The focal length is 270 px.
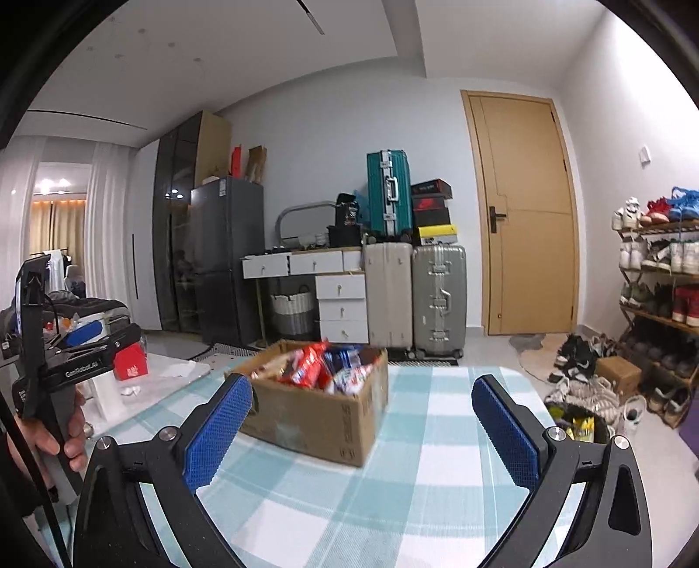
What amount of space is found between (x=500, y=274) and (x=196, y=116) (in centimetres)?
388.5

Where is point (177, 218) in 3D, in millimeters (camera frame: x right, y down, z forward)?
(-2189, -1013, 2557)

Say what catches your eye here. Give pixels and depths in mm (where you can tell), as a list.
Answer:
- brown cardboard box (315, 419): 315 mm
- shoe rack (664, 297)
- dark fridge (227, 258): 2311 mm
- wooden door (524, 218): 2053 mm
- blue-and-white checked cloth (428, 458): 330 mm

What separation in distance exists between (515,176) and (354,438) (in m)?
2.620

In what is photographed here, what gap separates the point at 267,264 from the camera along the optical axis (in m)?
2.172

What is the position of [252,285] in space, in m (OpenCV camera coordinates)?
(-1.046, -0.170, 2.462)

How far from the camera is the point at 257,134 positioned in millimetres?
2601

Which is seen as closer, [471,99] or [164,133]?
[471,99]

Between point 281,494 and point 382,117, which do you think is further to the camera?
point 382,117

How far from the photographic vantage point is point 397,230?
192.3 centimetres

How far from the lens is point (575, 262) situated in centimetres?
196.9

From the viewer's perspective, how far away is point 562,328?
2.103m

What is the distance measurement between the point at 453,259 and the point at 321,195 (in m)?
1.494

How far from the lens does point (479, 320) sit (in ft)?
7.595

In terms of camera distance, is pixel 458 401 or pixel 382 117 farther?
pixel 382 117

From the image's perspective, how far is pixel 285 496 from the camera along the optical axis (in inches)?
10.77

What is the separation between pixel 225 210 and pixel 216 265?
0.553 metres

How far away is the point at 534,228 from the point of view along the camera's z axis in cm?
204.3
